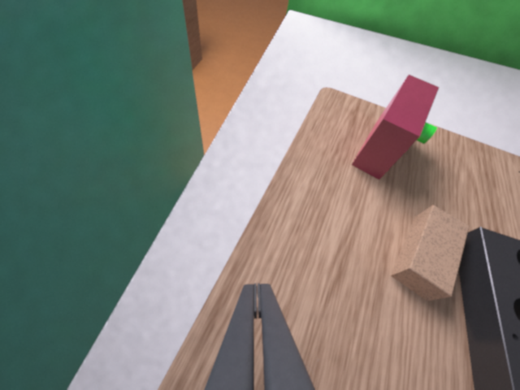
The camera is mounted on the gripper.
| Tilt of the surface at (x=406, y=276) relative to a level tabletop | 90° |
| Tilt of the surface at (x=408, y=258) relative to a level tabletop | 90° |
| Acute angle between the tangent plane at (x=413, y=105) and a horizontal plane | 0° |
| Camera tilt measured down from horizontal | 58° |
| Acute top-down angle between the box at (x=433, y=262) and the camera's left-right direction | 53° |
